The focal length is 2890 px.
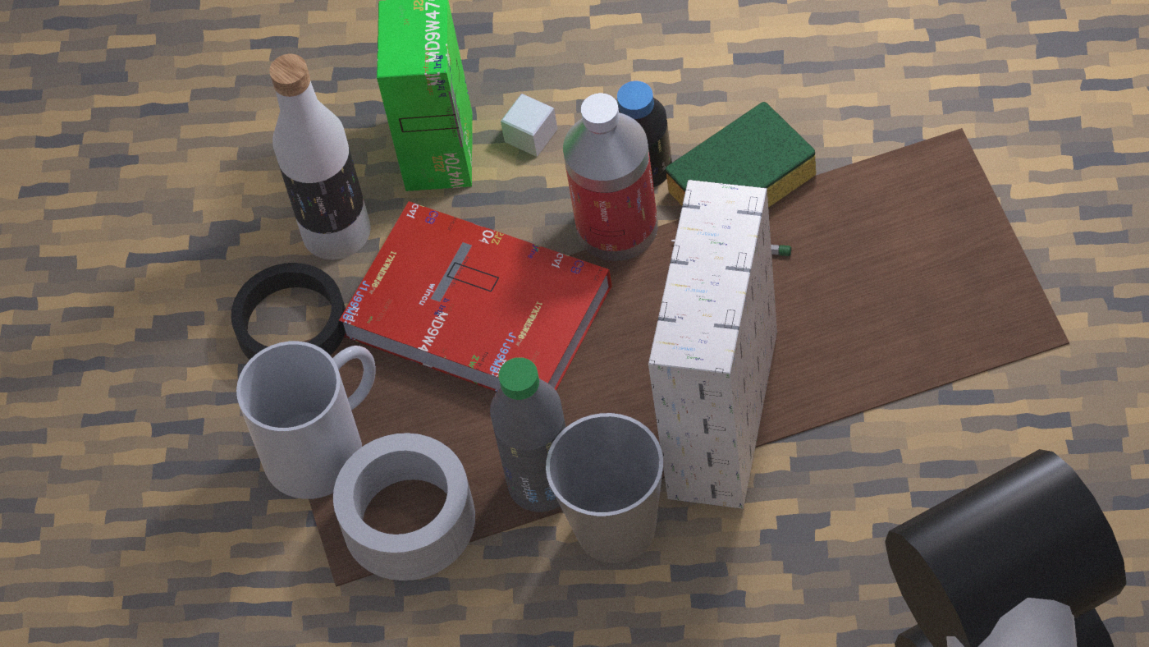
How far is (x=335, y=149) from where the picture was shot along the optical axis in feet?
7.768

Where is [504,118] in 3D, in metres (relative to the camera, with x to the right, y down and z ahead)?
(-0.061, -0.177, 2.502)

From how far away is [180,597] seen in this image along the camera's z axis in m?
2.321

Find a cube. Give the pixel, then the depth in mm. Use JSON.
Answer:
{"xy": [528, 125], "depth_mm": 2495}

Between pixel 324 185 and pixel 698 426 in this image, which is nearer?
pixel 698 426

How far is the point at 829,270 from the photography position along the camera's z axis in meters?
2.424

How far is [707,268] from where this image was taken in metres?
2.186

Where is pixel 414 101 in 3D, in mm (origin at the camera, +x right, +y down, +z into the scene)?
(-133, -185, 2402)

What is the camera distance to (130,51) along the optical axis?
2.625m

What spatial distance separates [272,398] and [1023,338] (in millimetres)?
616

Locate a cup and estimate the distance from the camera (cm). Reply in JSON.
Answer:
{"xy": [607, 482], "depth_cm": 231.3}

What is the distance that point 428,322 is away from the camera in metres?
2.404

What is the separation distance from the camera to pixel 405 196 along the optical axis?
8.233 feet

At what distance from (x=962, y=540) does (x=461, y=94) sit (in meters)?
0.788

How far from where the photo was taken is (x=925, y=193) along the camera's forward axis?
2.456m

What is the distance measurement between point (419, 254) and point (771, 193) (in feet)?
0.992

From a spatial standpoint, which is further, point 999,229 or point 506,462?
point 999,229

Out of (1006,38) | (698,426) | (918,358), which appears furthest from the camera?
(1006,38)

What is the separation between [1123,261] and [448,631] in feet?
2.104
